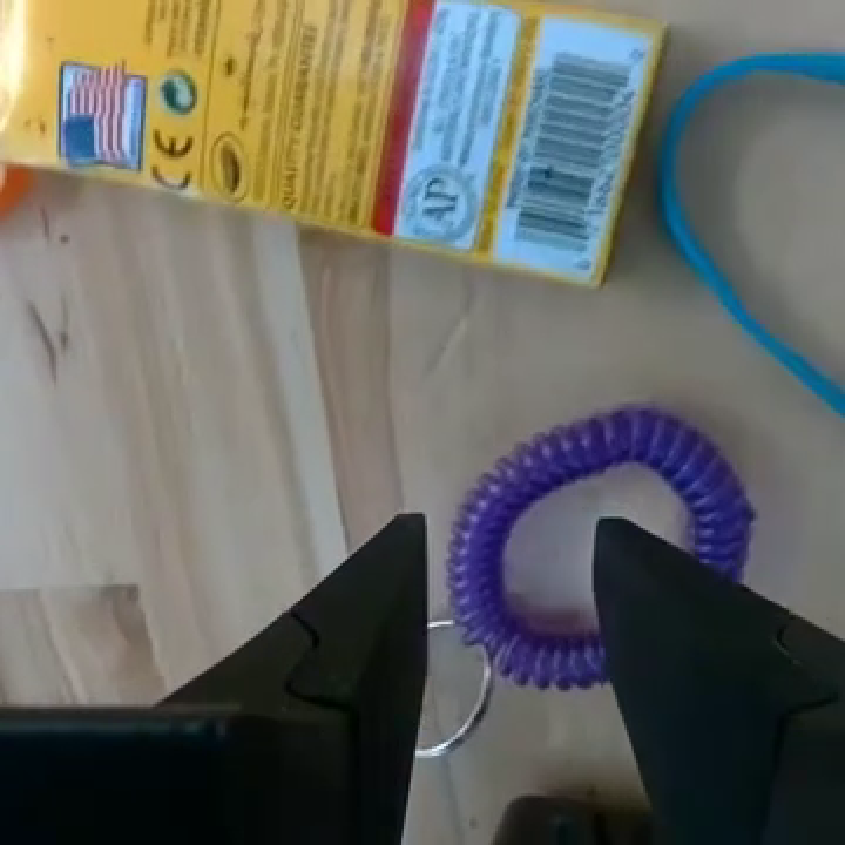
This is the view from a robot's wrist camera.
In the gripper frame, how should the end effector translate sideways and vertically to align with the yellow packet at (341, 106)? left by 2.4 cm, up by 6.2 cm
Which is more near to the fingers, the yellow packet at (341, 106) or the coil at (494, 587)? the coil
